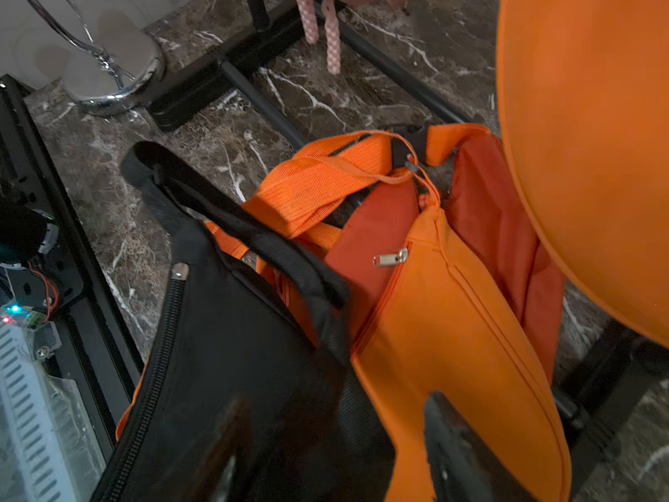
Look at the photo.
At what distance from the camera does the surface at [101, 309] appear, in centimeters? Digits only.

32.2

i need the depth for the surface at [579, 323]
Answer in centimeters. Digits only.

27.9

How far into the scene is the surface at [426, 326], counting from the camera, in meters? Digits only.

0.217

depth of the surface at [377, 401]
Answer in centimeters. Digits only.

21.6

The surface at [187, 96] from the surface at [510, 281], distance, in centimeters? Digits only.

43.5

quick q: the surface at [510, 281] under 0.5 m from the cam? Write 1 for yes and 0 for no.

1

